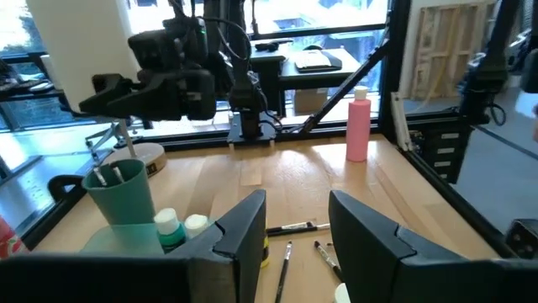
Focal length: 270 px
To grab the red bottle at x=10, y=242, do I steer left or right?
left
how far in front of the tool tip is the red bottle at x=10, y=242, along the approach
[inches] No need to be exact.
6 inches
